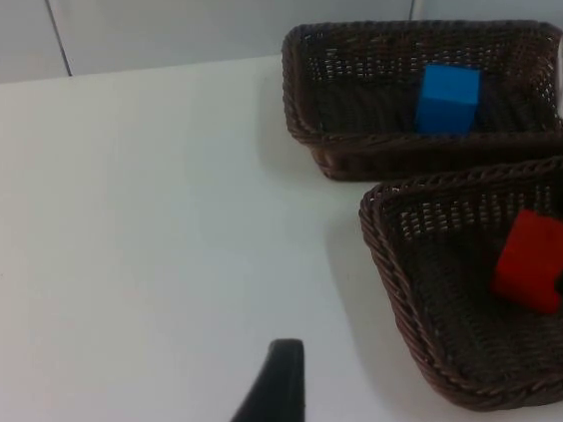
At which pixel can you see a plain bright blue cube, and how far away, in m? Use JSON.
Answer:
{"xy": [448, 99], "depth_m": 0.551}

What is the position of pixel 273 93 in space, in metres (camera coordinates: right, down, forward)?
(-0.009, -0.130, 0.676)

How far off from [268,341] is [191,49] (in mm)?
379

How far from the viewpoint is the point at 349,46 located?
63.8 centimetres

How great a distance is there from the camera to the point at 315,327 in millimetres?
470

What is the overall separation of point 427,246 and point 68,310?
29.1 cm

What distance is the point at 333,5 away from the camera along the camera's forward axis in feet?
2.273

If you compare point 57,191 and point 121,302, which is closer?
point 121,302

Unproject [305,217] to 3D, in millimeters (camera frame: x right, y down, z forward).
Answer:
(22, 6, 547)

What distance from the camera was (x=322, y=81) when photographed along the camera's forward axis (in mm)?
651

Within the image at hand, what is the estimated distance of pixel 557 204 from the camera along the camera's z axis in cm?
46.4

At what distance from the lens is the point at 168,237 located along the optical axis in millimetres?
532

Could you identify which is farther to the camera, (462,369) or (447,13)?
(447,13)

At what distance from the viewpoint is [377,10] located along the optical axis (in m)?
0.709

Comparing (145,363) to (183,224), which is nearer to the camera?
(145,363)

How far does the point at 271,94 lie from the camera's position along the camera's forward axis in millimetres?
675

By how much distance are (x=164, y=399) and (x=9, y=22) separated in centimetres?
43.1

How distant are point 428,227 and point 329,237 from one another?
84 mm
